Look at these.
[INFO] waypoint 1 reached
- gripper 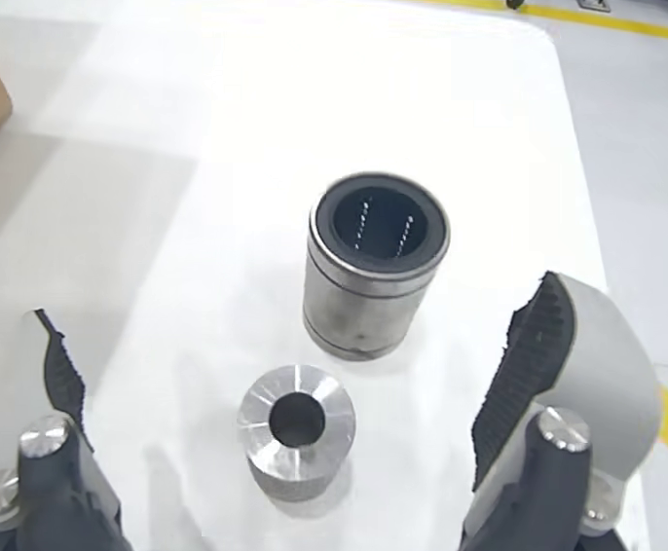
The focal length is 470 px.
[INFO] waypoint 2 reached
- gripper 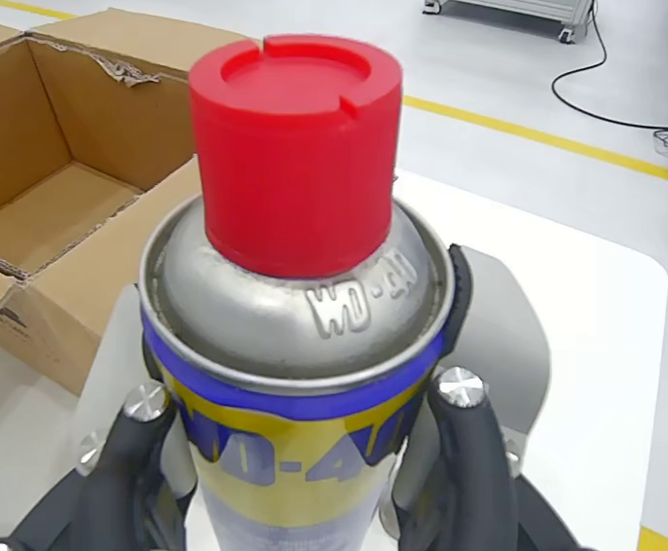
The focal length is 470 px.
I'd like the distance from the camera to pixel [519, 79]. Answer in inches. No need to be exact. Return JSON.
{"value_in": 90}
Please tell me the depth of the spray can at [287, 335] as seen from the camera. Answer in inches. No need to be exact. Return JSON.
{"value_in": 3}
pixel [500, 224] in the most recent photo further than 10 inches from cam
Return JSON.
{"value": true}
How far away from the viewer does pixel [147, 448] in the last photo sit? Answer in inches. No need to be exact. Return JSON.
{"value_in": 3}
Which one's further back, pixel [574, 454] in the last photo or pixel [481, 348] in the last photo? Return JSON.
{"value": "pixel [574, 454] in the last photo"}
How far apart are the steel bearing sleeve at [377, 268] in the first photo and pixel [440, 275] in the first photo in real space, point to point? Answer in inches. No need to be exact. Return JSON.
{"value_in": 4}
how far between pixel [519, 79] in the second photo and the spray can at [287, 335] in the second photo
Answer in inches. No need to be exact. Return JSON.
{"value_in": 101}
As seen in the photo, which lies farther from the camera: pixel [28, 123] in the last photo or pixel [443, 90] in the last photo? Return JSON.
{"value": "pixel [443, 90] in the last photo"}
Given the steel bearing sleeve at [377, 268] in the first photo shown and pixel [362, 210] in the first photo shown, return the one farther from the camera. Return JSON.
{"value": "pixel [362, 210] in the first photo shown"}
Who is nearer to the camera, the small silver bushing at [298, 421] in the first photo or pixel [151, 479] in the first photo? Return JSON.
{"value": "small silver bushing at [298, 421] in the first photo"}
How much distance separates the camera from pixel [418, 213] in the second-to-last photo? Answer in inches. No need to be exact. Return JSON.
{"value_in": 7}
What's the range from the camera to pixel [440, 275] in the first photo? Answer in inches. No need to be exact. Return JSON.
{"value_in": 10}
